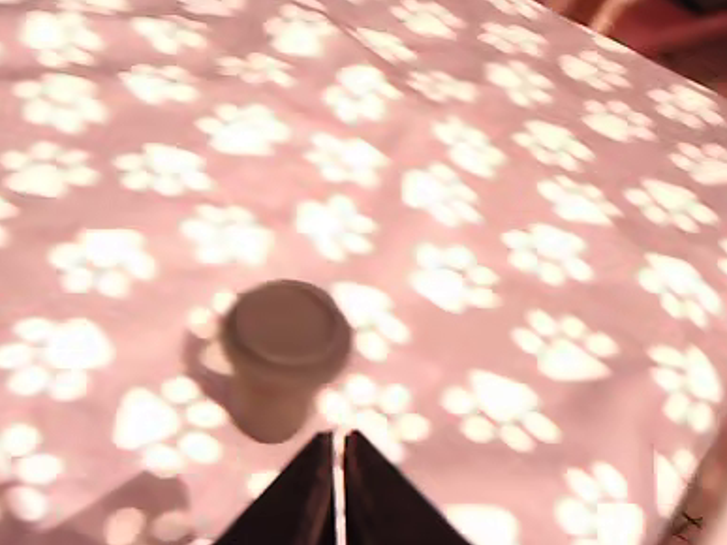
Input: Depth check: is the point at (397, 247) in front of the point at (457, 412) from the camera's point of view?
Output: no
Input: What distance is there between the point at (64, 444) and the point at (572, 536)?
Output: The distance separating the point at (64, 444) and the point at (572, 536) is roughly 14.4 cm.
Input: Estimate how far from the lens the point at (387, 515) is.
Output: The point at (387, 515) has a depth from the camera of 9.9 cm.
Input: How far off is the point at (23, 81) from whoever took this picture?
Output: The range from the camera to the point at (23, 81) is 33.1 cm.
Input: Estimate the real-world distance between the point at (455, 459) and the point at (387, 515).
Output: The distance from the point at (455, 459) to the point at (387, 515) is 15.7 cm.
